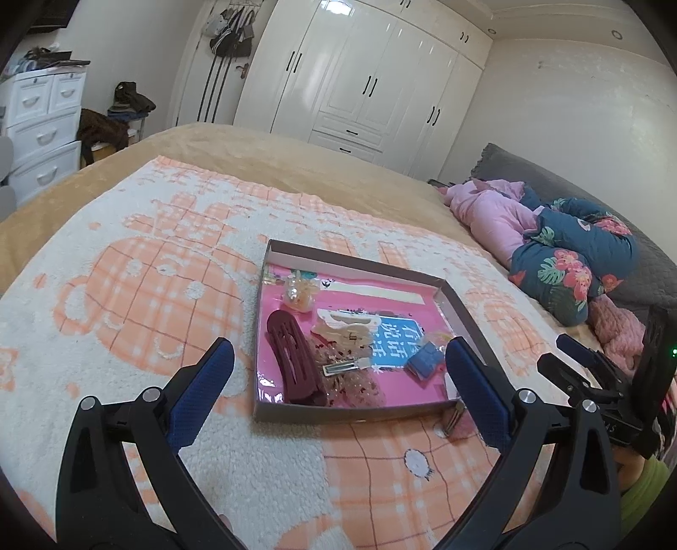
(1) Estimate the distance between the camera and the cream clip @ (345, 323). I need it in inches.
Solution: 10
(2) From the camera, how far is the dark red clip @ (293, 358) in inches?
Solution: 9
(3) For this image, determine the depth of the shallow brown box @ (460, 313). I need it in inches.
Solution: 15
(4) How far is the shallow brown box @ (460, 313) away from the cream clip @ (345, 323) in inches?
Solution: 9
